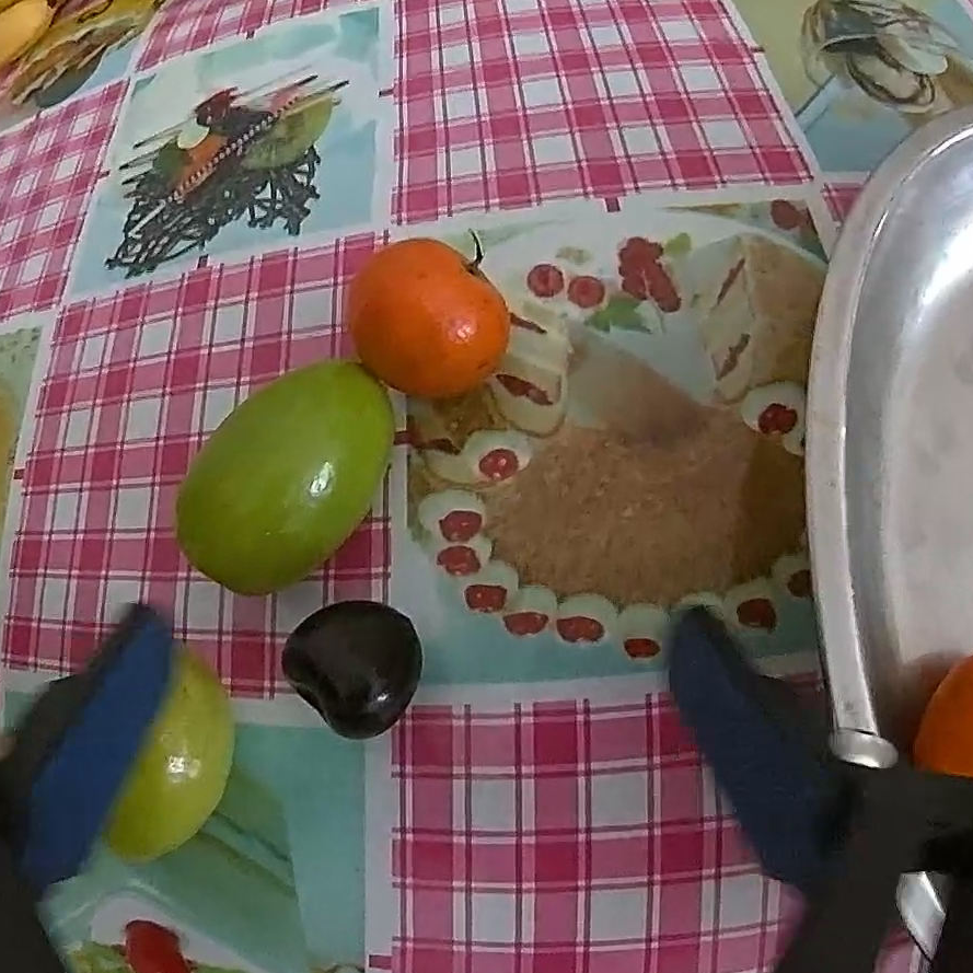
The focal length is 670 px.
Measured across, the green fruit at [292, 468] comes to 3.6 cm.
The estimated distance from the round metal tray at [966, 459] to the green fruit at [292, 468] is 15.3 cm.
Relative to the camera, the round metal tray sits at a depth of 11.8 cm.
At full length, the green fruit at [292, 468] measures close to 5.3 cm.
